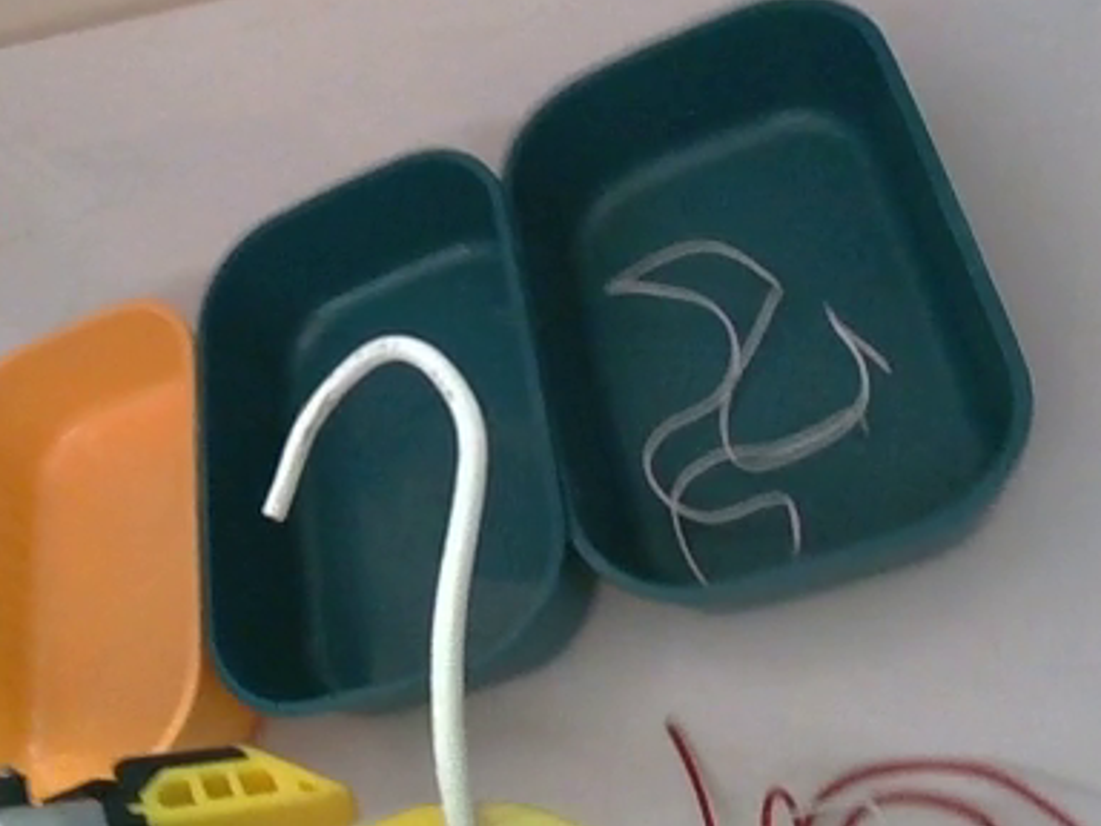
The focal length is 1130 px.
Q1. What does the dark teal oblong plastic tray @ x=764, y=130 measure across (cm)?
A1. 16.3

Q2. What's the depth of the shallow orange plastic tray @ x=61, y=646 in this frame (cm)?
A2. 58.0

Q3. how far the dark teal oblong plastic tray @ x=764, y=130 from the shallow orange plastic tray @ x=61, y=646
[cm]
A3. 42.8

